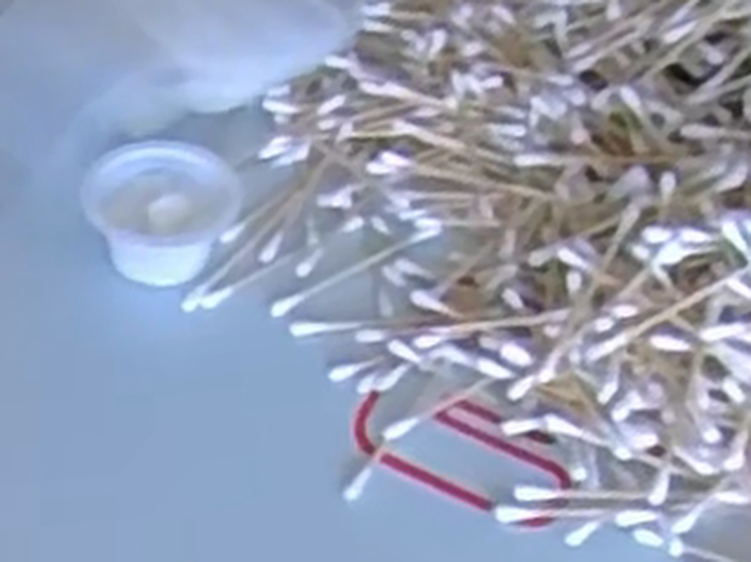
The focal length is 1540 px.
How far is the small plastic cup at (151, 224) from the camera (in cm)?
53.9
